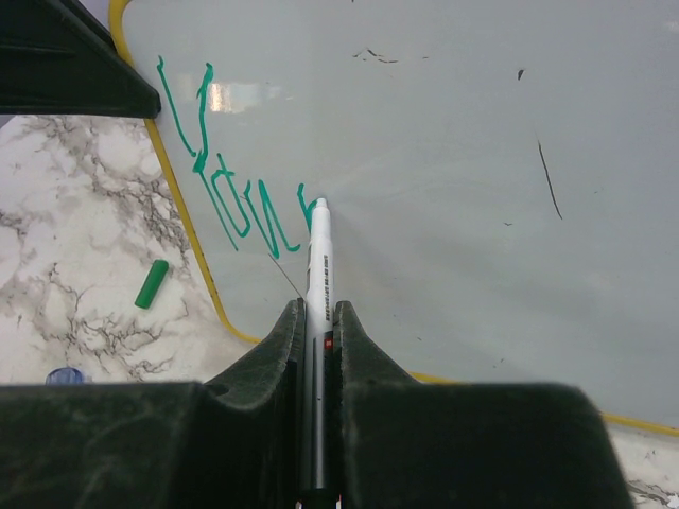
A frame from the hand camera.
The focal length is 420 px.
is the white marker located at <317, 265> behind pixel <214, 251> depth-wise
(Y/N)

N.

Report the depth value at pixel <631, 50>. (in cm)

11.8 cm.

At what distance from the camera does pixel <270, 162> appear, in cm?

18.5 cm.

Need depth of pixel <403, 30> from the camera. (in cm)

13.4 cm.

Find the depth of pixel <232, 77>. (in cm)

16.5 cm.

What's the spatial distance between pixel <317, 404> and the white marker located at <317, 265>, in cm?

6.4 cm.

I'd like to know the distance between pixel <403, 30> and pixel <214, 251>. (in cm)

15.6 cm.

